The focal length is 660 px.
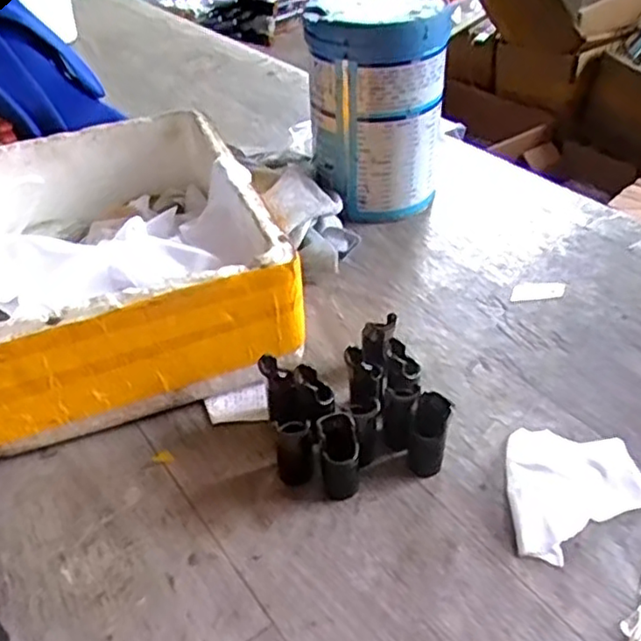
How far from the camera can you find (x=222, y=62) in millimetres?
1009

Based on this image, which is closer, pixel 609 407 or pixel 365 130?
pixel 609 407

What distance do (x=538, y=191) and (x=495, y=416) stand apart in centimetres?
36.3

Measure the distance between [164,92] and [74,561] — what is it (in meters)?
0.74

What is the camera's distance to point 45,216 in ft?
2.00

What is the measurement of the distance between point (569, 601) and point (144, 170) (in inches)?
19.59

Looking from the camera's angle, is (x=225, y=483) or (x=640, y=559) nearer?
(x=640, y=559)

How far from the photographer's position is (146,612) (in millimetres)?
357

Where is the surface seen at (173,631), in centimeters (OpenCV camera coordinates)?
(-7.7, 16.3, 34.8)

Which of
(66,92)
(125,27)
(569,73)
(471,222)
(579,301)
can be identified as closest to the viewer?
(579,301)

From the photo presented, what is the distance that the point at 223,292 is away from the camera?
417mm

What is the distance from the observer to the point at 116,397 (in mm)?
438

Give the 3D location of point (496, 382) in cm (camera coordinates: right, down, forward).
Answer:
(12.7, 4.4, 48.1)

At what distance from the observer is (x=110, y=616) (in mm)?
356

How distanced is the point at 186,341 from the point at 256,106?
55.1cm

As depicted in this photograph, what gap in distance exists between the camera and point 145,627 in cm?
35.1

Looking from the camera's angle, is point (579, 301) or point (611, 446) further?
point (579, 301)

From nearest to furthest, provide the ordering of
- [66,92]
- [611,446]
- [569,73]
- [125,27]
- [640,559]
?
[640,559] → [611,446] → [66,92] → [125,27] → [569,73]

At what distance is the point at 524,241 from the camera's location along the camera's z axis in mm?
610

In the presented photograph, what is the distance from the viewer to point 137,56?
1.05m

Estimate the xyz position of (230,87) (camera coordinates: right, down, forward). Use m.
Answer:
(-0.129, -0.335, 0.947)

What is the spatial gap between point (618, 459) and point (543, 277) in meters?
0.20

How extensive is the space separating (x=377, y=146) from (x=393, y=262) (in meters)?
0.11
